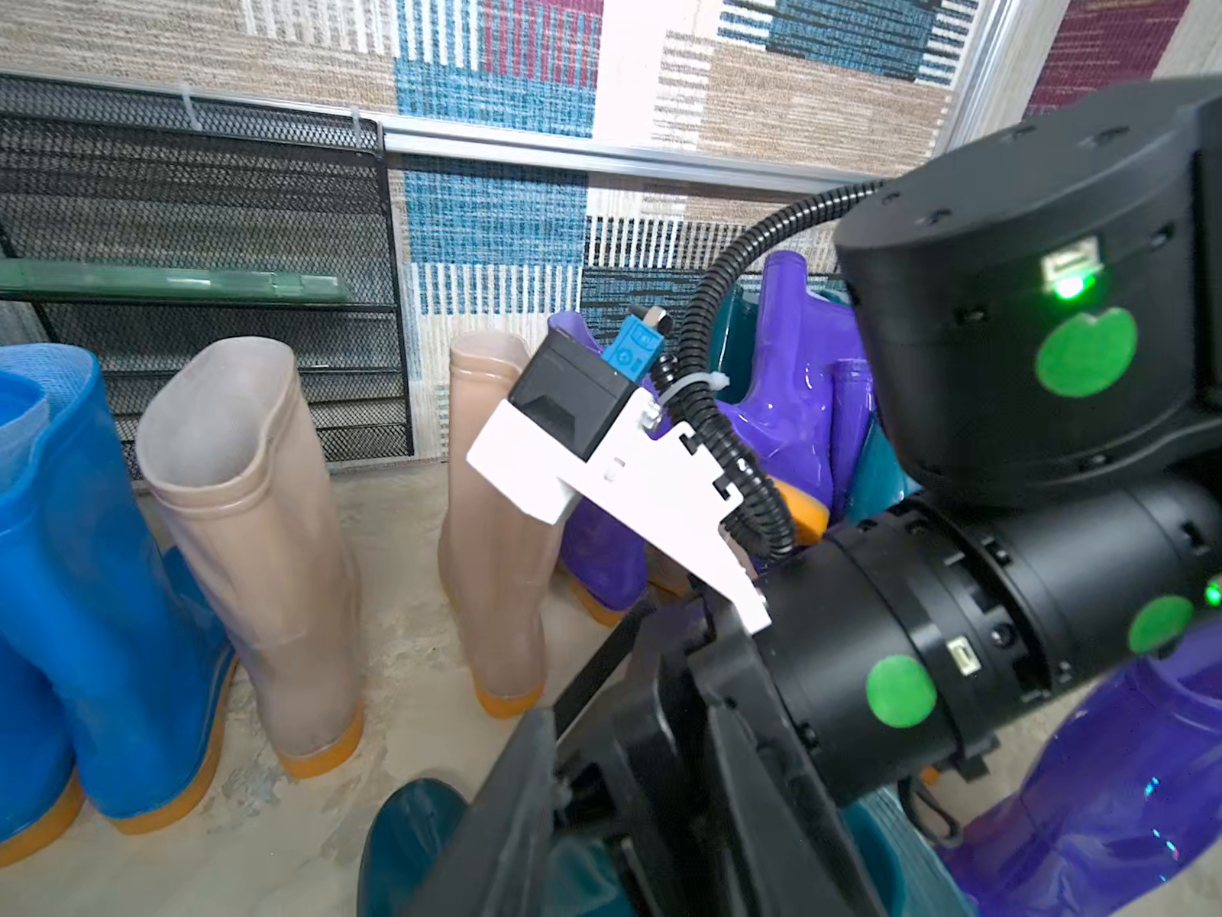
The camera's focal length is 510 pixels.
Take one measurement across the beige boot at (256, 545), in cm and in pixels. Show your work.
Real size: about 28.8 cm
Edge pixels: (200, 352), (322, 772)
Size in pixels = sqrt((322 - 200)^2 + (772 - 352)^2) = 437 px
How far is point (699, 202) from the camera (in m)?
0.703
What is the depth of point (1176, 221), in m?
0.079
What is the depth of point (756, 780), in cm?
7.8
